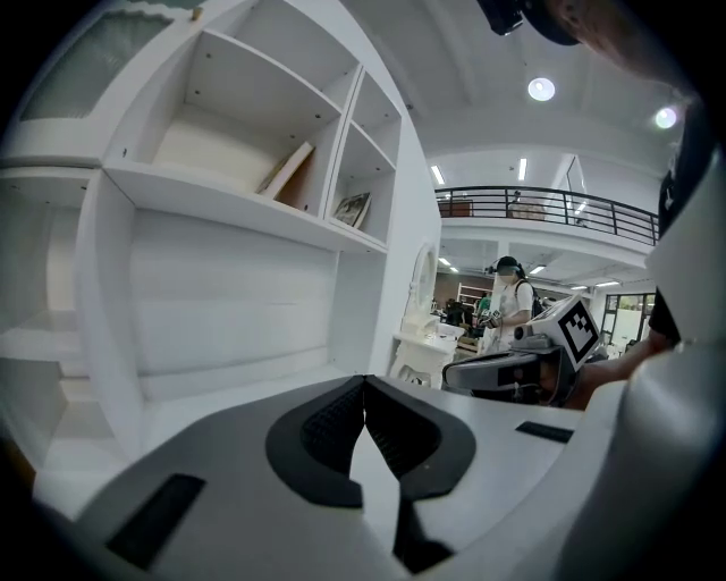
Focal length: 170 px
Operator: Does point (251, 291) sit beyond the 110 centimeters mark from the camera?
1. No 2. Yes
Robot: 1
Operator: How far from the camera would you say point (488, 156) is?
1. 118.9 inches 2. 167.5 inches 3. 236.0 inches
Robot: 1
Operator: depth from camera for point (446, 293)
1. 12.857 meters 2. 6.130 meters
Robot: 2
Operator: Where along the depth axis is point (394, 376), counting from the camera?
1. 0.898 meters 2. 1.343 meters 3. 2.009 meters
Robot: 2
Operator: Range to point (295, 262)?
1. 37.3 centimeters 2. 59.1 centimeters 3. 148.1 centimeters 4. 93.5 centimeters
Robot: 2
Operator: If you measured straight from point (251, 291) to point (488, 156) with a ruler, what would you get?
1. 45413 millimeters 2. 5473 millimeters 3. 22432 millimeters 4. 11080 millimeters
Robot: 2
